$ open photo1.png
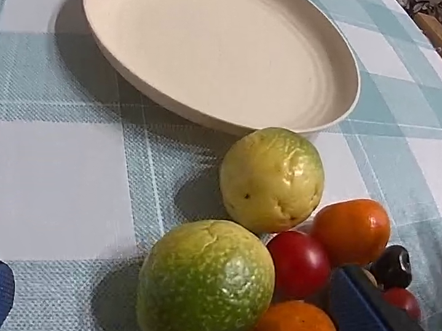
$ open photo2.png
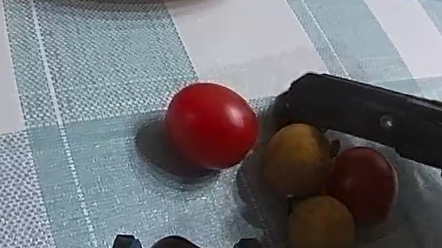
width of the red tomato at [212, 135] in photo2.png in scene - 3.5 cm
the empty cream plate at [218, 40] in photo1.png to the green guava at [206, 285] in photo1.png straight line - 20.7 cm
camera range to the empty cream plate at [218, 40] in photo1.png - 28.2 cm
